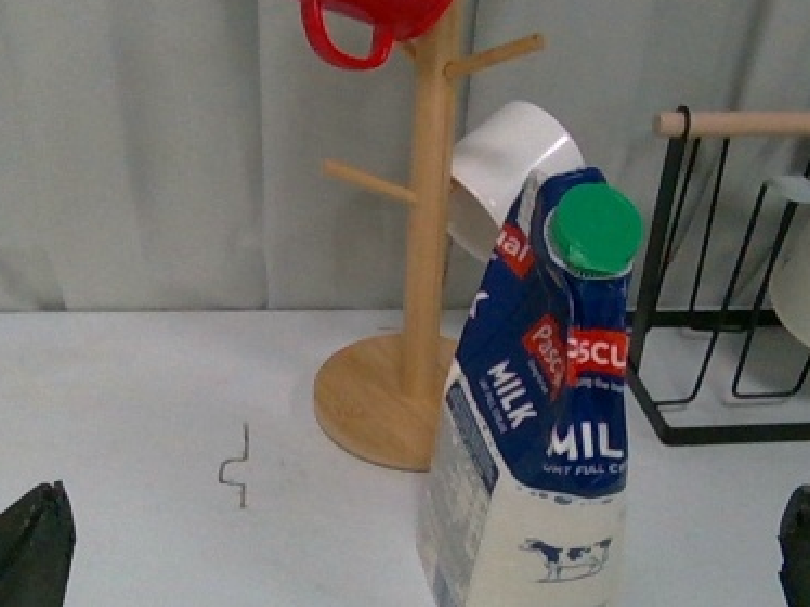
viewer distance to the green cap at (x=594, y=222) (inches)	11.0
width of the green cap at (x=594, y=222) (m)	0.029
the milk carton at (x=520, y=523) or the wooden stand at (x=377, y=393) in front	milk carton
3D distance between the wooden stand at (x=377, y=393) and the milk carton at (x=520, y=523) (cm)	20.2
